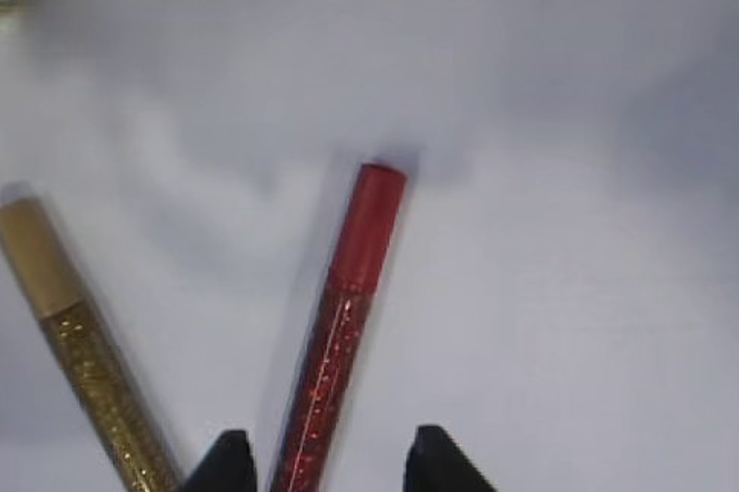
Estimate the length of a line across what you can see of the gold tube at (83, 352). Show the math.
Actual span ≈ 1.5 cm
Edge pixels: (60, 365), (110, 339)
Apparent span = sqrt((110 - 60)^2 + (365 - 339)^2) = 56 px
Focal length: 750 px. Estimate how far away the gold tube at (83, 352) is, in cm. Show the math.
Distance from the camera = focal length * actual span / apparent span = 750 * 1.5 / 56 = 20.1 cm
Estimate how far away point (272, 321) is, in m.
0.217
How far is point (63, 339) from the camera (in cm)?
21.5
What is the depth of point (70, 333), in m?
0.214
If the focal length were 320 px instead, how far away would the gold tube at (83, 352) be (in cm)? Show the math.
Distance from the camera = focal length * actual span / apparent span = 320 * 1.5 / 56 = 8.6 cm
